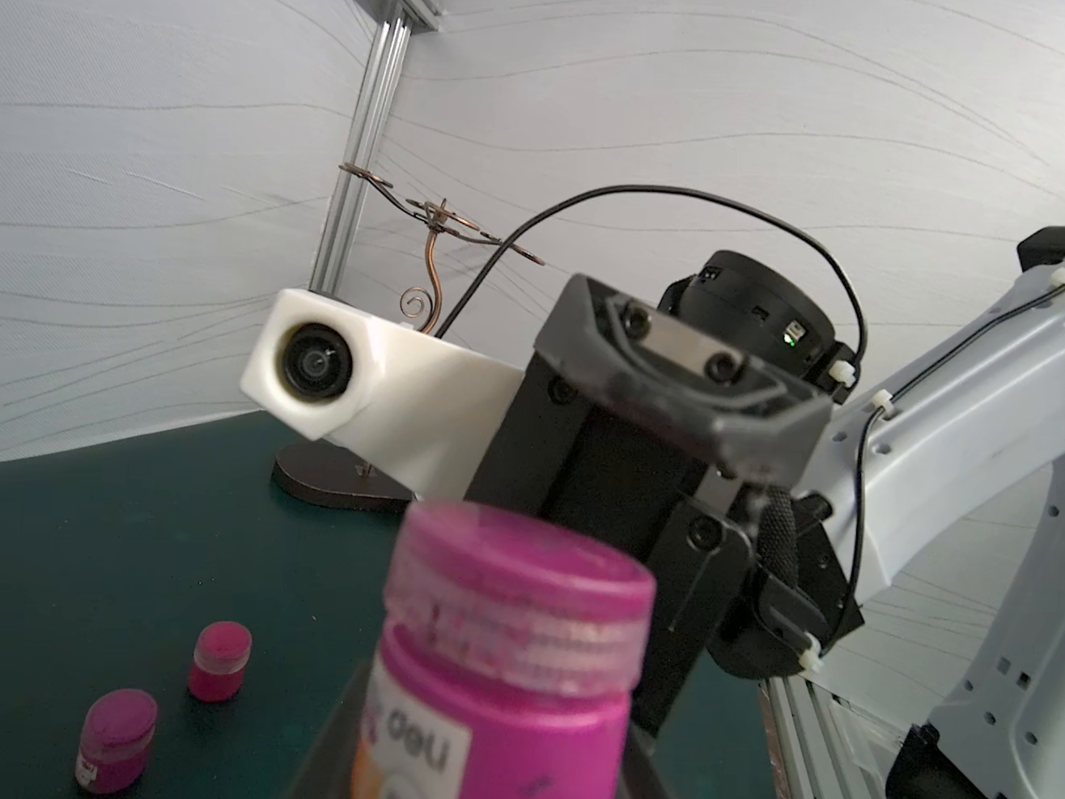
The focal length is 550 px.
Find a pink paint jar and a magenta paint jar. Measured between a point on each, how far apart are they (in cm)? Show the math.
Pink paint jar: at (121, 716), depth ≈ 28.7 cm
Magenta paint jar: at (515, 629), depth ≈ 6.2 cm
Offset across the image ≈ 23.7 cm
Depth offset = 28.7 − 6.2 = 22.5 cm
Total distance = √(offset across the image² + depth offset²) = √(23.7² + 22.5²) = 32.7 cm
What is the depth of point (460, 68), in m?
0.725
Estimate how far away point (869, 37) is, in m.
0.566
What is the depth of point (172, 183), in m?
0.554
